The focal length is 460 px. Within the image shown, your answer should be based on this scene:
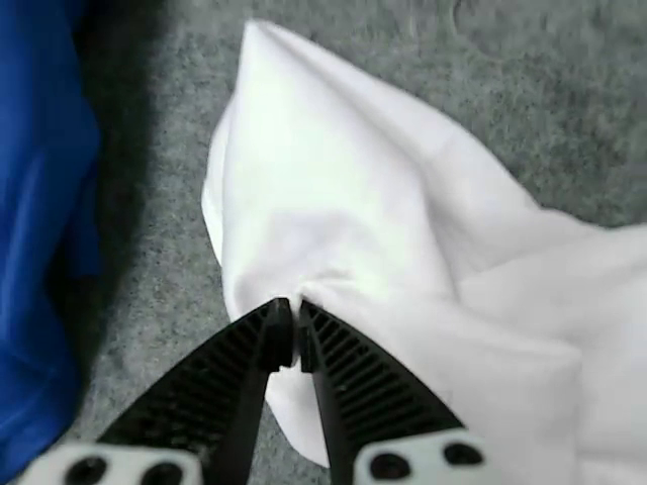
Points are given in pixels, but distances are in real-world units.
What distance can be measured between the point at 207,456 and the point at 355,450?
0.98 inches

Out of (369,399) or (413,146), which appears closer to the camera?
(369,399)

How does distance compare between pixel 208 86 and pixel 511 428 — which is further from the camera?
pixel 208 86

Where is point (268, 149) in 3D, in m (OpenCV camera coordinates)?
(-0.012, -0.025, 0.131)

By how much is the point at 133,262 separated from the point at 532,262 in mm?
123

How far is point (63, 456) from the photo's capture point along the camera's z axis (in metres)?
0.073

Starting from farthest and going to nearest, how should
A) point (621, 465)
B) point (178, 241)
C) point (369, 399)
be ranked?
point (178, 241) > point (621, 465) > point (369, 399)

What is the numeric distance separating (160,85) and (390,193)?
92 mm

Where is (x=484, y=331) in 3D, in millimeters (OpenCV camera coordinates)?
(46, 26, 123)

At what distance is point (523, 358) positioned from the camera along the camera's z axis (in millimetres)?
123

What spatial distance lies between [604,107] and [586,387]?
83mm

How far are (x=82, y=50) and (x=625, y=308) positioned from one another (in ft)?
0.627

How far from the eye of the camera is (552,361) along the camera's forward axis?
0.400ft

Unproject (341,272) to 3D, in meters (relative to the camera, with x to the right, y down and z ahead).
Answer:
(0.008, 0.010, 0.129)

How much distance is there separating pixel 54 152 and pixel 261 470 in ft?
0.363

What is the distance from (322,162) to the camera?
126 millimetres

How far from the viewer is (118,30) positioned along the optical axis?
0.164m

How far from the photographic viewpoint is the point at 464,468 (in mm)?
73

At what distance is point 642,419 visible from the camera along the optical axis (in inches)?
4.72

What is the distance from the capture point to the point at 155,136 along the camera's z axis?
0.158 meters

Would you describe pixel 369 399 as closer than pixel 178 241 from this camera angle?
Yes

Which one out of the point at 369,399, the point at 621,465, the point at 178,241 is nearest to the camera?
the point at 369,399

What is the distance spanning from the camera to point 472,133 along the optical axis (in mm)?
145
